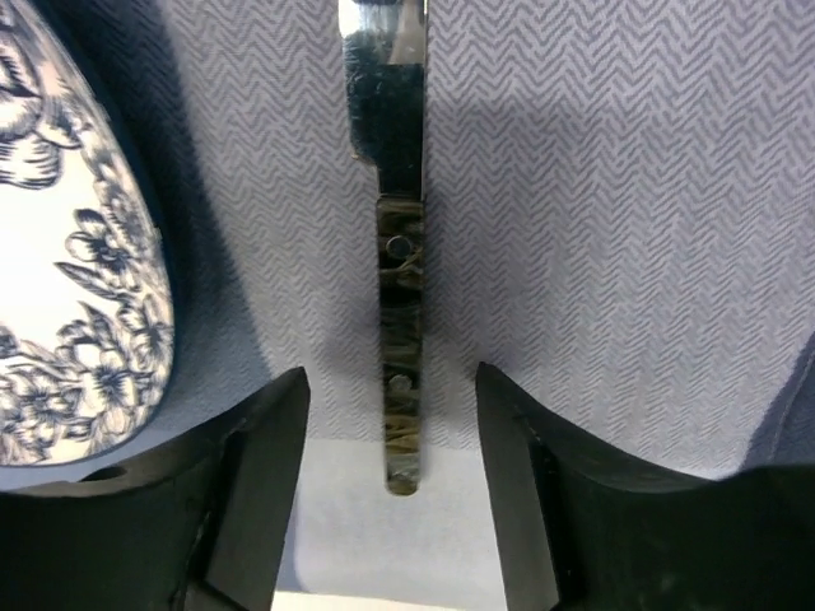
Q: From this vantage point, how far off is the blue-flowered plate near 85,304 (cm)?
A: 15.6 centimetres
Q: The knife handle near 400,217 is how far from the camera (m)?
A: 0.121 metres
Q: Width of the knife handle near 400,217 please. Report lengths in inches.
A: 0.5 inches
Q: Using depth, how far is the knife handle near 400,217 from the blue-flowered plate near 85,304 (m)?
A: 0.107 metres
